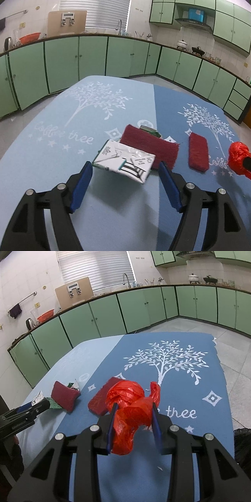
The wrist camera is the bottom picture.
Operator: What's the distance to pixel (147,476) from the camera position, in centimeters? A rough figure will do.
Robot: Pixel (147,476) sits about 10 cm away.
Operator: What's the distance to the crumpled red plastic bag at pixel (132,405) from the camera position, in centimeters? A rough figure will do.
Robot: The crumpled red plastic bag at pixel (132,405) sits about 10 cm away.
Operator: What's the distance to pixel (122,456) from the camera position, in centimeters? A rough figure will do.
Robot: Pixel (122,456) sits about 13 cm away.
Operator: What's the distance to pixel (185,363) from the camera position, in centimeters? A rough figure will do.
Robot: Pixel (185,363) sits about 24 cm away.
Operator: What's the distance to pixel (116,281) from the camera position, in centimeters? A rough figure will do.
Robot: Pixel (116,281) sits about 174 cm away.
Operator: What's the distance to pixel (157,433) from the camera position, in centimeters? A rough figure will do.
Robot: Pixel (157,433) sits about 7 cm away.
